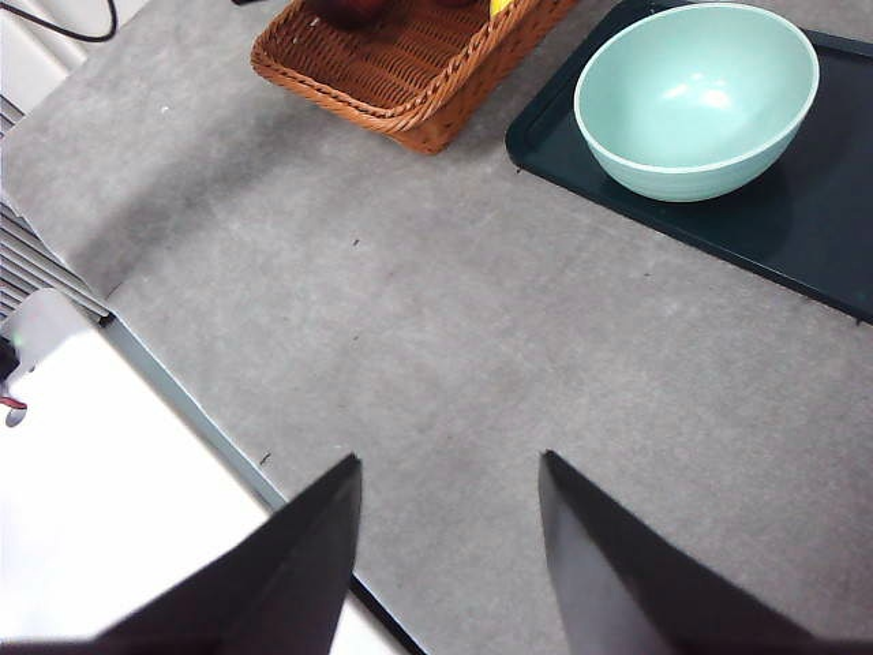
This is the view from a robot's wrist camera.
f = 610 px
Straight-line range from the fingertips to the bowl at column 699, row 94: 341 mm.
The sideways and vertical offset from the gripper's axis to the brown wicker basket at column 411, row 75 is 28 mm to the left and 80 mm up.
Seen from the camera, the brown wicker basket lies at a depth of 484 mm.
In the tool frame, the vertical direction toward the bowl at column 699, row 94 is up.
